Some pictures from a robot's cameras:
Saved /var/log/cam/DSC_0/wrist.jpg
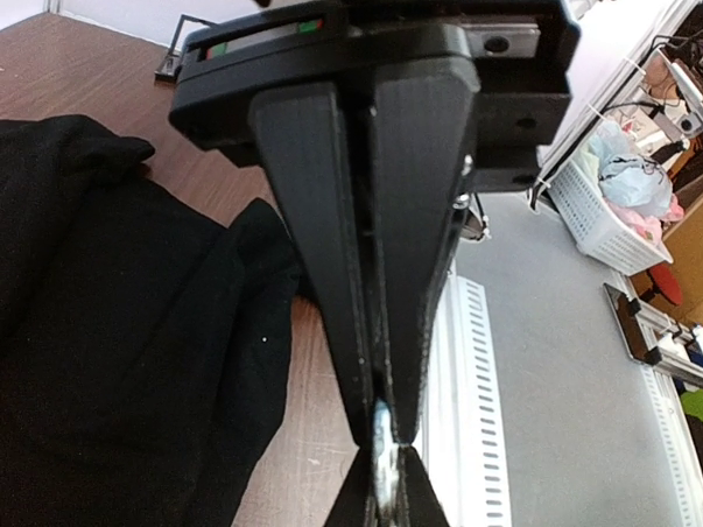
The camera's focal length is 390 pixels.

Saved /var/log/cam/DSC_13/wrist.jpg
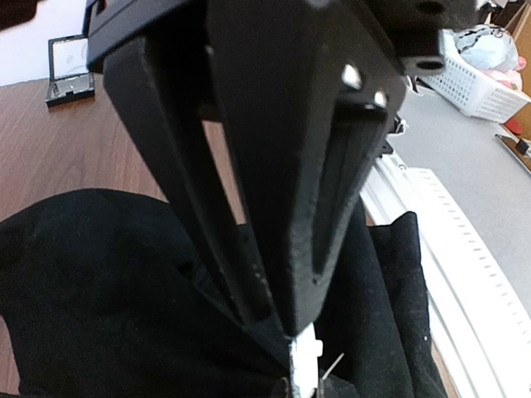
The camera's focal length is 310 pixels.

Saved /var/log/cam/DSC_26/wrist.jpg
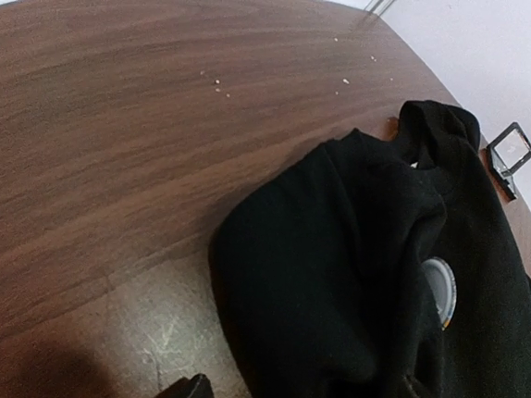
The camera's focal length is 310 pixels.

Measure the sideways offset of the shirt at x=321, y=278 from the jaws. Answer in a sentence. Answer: The left/right displacement of the shirt at x=321, y=278 relative to the tool tip is 0.8 cm to the right.
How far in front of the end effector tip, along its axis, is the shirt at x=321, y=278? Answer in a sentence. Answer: The approach-axis offset between the TCP and the shirt at x=321, y=278 is 6.1 cm.
